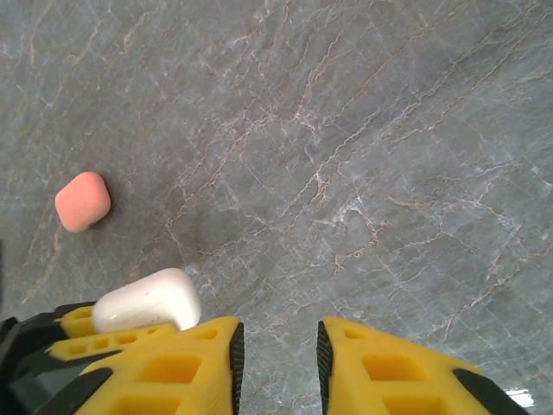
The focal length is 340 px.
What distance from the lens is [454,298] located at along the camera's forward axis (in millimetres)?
200

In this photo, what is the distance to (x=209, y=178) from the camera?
26.8cm

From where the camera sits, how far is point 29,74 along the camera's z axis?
0.357m

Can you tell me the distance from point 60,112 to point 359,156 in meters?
0.305

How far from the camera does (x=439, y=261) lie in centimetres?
20.3

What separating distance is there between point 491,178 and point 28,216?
439mm

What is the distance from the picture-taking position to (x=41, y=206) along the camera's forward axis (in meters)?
0.361

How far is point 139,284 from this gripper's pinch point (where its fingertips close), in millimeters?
139

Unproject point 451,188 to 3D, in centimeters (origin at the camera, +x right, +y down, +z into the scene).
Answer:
(10.1, -0.9, 19.8)

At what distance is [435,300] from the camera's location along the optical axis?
20.5 centimetres

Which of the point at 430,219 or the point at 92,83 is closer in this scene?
the point at 430,219

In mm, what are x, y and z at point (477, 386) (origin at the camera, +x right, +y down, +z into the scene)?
(34, 31, 58)

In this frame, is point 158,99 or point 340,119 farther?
point 158,99

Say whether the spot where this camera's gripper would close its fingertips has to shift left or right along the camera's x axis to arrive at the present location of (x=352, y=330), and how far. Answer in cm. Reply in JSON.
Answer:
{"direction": "right", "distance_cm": 1.7}

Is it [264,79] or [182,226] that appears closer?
[264,79]

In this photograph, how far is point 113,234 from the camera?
1.040ft

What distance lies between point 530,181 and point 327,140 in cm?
11.8

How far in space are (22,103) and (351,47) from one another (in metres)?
0.360

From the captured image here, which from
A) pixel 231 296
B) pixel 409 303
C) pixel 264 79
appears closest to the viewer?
pixel 409 303

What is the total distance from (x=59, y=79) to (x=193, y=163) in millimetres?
190

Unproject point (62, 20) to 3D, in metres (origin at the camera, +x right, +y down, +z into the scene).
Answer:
(-0.215, -0.182, 0.331)

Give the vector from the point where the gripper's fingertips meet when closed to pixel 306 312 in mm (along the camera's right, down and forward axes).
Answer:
(18, 42, 147)

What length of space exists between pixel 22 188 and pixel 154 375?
405 millimetres

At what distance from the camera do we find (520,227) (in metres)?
0.185

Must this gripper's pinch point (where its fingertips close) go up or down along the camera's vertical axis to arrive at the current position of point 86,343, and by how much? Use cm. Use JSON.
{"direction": "down", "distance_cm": 3.8}

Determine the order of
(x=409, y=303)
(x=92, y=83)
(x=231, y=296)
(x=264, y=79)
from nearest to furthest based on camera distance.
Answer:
(x=409, y=303), (x=264, y=79), (x=231, y=296), (x=92, y=83)

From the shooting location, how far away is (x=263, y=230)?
0.251 meters
